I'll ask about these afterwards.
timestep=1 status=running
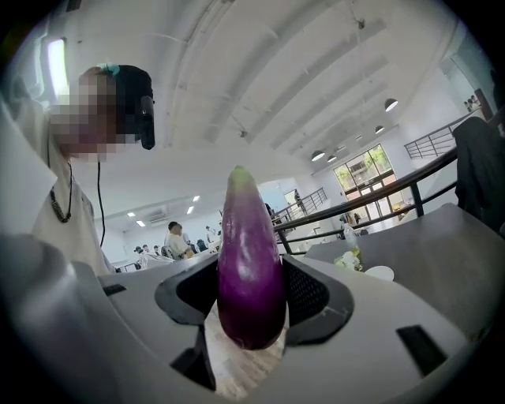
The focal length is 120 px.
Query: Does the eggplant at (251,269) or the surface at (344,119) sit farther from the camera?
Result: the surface at (344,119)
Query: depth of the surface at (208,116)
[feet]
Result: ~7.7 feet
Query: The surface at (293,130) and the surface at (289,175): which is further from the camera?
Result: the surface at (289,175)
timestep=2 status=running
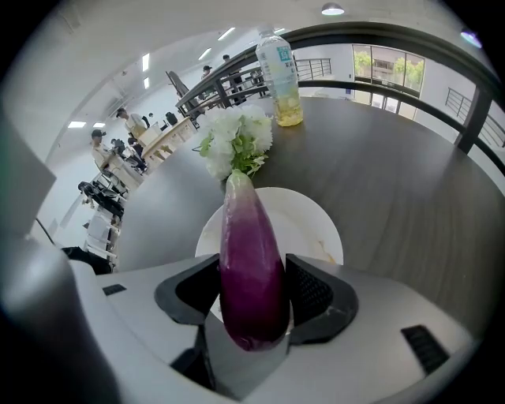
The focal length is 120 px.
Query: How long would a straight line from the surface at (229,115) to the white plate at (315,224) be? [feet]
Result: ~0.6 feet
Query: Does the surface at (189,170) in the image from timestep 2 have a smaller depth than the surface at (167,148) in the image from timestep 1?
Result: yes
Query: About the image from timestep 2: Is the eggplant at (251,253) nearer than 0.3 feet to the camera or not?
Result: yes
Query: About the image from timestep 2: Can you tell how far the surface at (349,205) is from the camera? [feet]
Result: ~0.4 feet
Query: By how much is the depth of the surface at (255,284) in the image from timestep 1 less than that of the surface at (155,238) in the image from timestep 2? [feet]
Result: 0.4 feet
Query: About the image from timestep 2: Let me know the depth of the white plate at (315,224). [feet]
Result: ~0.4 feet
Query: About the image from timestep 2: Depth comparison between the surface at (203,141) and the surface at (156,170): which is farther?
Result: the surface at (156,170)
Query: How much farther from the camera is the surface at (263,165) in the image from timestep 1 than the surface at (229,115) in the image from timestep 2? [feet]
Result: 13.6 feet
